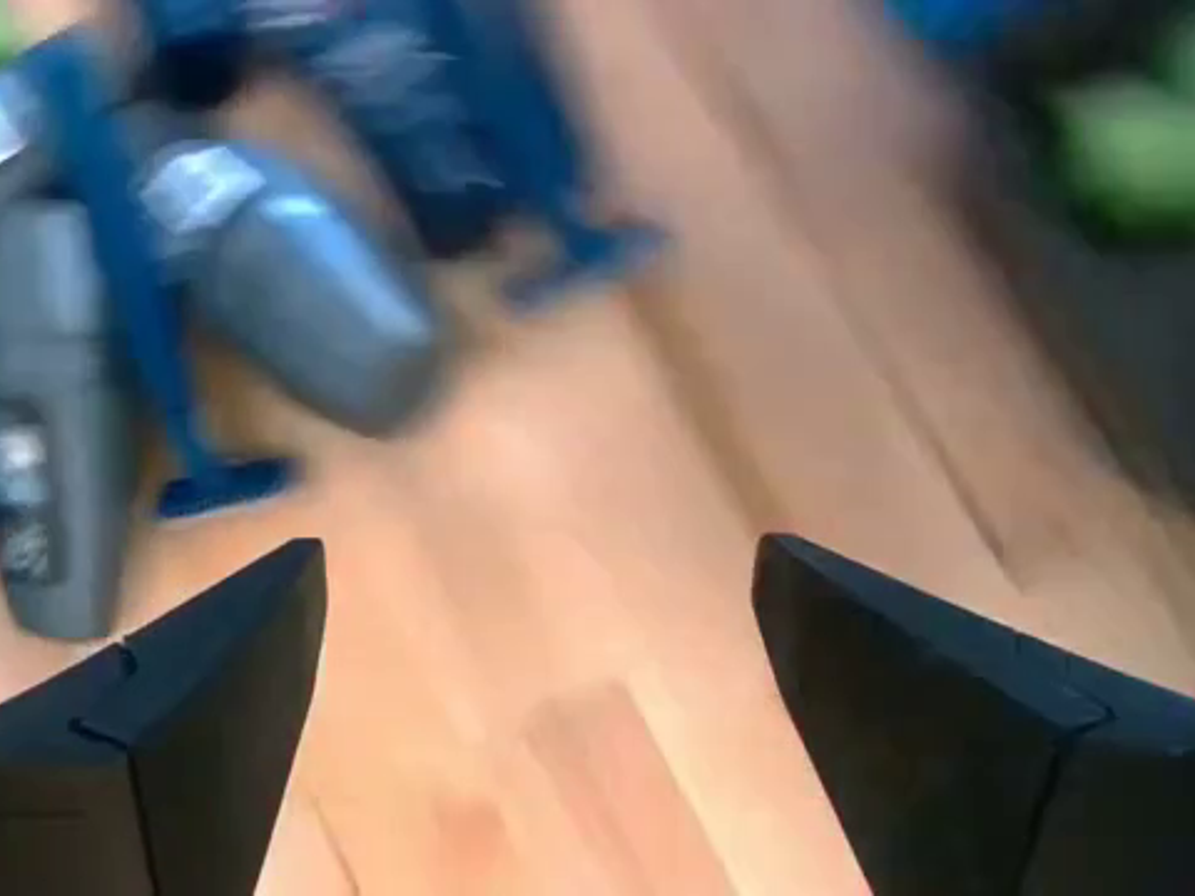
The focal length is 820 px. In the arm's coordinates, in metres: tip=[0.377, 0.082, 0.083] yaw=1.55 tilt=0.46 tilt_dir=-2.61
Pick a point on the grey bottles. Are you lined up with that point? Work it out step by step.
Grey bottles: at (299, 275)
Where the gripper would land: (621, 534)
Error right in the image ~ -0.069 m
Error up in the image ~ 0.060 m
Image right, in the arm's axes = (cos(yaw), sin(yaw)) = (cos(1.55), sin(1.55)) = (0.021, 1.000)
Image up, in the arm's axes = (-sin(yaw), cos(yaw)) = (-1.000, 0.021)
Move = error right * image right + error up * image up = -0.069 * (0.021, 1.000) + 0.060 * (-1.000, 0.021) = (-0.061, -0.068) m
Target = tip + move = (0.377, 0.082) + (-0.061, -0.068) = (0.316, 0.014) m
Distance to move = sqrt((-0.061)**2 + (-0.068)**2) = 0.091 m
Lined up (within 0.02 m)? 0.091 >= 0.02, so no
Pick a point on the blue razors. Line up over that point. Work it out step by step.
Blue razors: at (163, 299)
Where the gripper would land: (621, 534)
Error right in the image ~ -0.108 m
Error up in the image ~ 0.057 m
Image right, in the arm's axes = (cos(yaw), sin(yaw)) = (cos(1.55), sin(1.55)) = (0.021, 1.000)
Image up, in the arm's axes = (-sin(yaw), cos(yaw)) = (-1.000, 0.021)
Move = error right * image right + error up * image up = -0.108 * (0.021, 1.000) + 0.057 * (-1.000, 0.021) = (-0.059, -0.107) m
Target = tip + move = (0.377, 0.082) + (-0.059, -0.107) = (0.318, -0.025) m
Distance to move = sqrt((-0.059)**2 + (-0.107)**2) = 0.122 m
Lined up before moving (within 0.02 m)? 0.122 >= 0.02, so no
